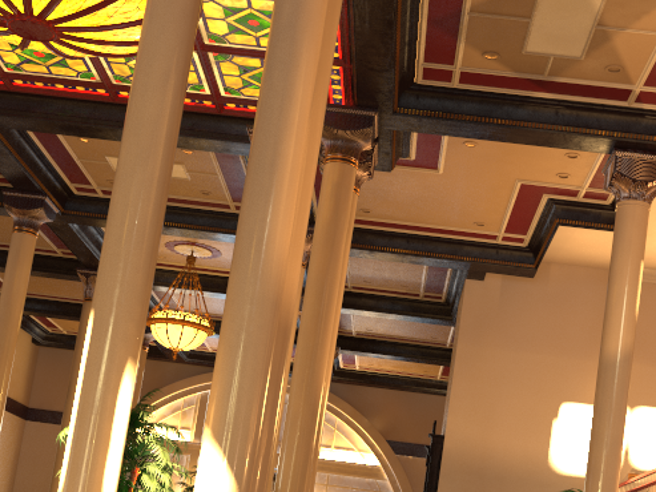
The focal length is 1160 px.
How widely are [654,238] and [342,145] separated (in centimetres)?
602

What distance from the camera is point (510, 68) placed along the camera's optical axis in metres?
11.8

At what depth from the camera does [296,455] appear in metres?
11.6

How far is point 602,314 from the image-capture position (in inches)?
706

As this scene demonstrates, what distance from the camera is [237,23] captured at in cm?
1170

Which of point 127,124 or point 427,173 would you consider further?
point 427,173

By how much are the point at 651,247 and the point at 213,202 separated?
6.40 m

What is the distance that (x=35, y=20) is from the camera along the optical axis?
10.8 meters

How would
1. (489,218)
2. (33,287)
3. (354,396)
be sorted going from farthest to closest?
1. (354,396)
2. (33,287)
3. (489,218)

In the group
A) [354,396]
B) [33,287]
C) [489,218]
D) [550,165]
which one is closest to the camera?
[550,165]

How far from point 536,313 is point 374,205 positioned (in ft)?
11.3

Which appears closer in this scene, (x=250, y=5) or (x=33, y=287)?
(x=250, y=5)

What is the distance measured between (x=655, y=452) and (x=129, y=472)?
1118 cm

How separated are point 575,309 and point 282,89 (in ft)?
37.5

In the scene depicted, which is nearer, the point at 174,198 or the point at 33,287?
the point at 174,198

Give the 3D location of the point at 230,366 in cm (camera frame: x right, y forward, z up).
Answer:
(-58, 701, -73)

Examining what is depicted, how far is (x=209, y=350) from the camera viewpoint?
93.6 ft

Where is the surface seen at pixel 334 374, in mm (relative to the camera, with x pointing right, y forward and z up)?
(221, 28400, -3176)

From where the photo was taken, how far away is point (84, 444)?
22.7ft

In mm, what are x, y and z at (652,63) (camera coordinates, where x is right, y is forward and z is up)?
(3046, 11262, 1693)

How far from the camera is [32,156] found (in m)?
16.1

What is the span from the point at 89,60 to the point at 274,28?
5832mm

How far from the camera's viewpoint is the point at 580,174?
1425cm
